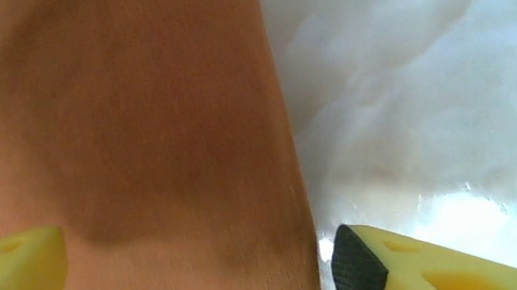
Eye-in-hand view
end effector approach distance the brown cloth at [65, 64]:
0.03 m
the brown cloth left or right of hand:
left
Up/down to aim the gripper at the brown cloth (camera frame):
up
